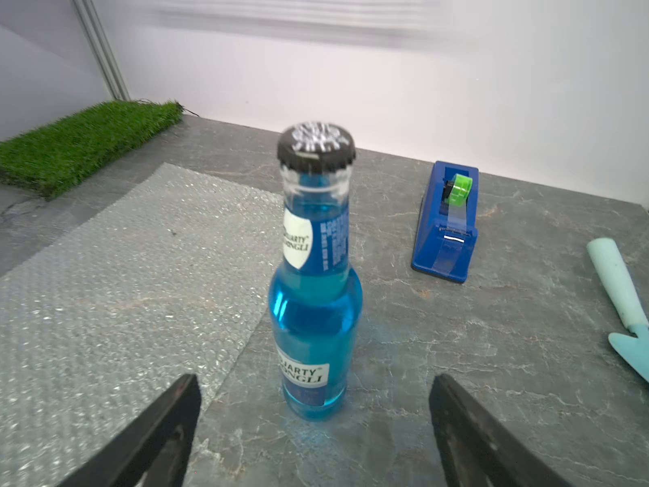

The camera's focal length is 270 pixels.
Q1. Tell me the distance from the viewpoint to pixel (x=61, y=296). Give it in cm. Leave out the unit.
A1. 29.2

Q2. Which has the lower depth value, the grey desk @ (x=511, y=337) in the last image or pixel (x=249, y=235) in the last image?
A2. grey desk @ (x=511, y=337) in the last image

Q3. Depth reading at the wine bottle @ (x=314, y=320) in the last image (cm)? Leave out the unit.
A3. 13.8

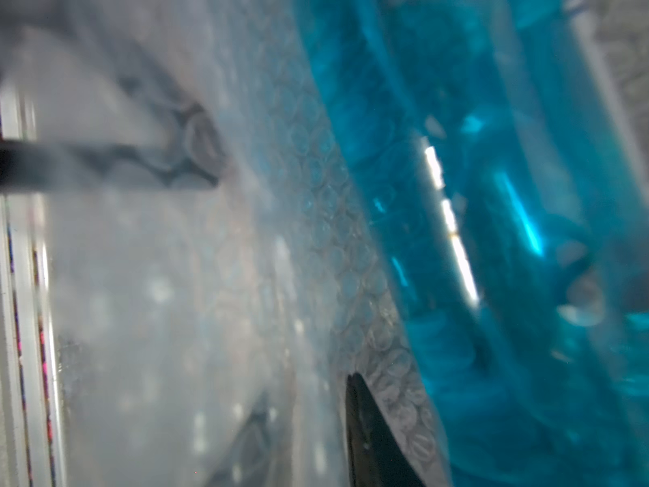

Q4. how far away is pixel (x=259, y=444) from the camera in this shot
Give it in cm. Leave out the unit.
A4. 6.5

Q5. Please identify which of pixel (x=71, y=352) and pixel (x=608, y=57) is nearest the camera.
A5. pixel (x=608, y=57)

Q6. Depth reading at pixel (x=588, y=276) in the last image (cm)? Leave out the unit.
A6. 7.9

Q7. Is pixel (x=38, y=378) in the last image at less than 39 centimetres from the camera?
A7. Yes

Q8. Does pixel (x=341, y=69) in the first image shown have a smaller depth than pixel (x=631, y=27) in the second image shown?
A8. No

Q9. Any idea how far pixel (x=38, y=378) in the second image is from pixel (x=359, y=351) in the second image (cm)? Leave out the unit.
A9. 22.6

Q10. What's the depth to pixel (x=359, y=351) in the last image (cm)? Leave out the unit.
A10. 11.2

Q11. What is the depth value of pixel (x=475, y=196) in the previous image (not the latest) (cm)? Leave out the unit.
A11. 34.6

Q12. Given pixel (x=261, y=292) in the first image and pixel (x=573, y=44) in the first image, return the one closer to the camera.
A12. pixel (x=261, y=292) in the first image

